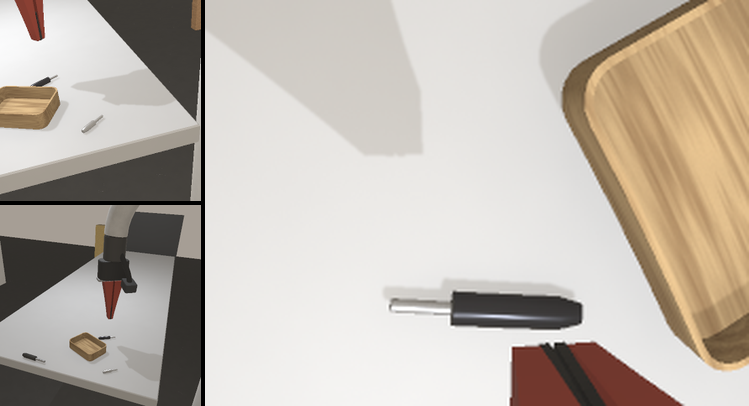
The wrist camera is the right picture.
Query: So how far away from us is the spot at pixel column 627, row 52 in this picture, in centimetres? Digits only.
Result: 17.3
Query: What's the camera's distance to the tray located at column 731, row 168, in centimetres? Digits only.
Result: 20.4
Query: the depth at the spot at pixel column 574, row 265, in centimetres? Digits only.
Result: 20.6
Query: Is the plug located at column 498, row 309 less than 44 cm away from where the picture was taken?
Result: yes
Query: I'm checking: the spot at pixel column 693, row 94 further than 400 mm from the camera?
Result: no
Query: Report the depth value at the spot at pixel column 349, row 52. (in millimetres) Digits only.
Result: 188
